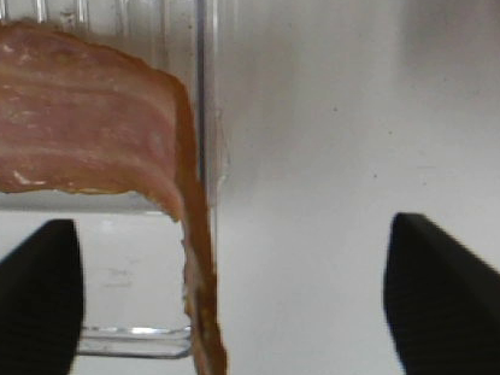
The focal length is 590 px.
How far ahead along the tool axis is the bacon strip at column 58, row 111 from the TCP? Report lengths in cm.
~5 centimeters.
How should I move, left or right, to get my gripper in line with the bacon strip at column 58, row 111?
Left.
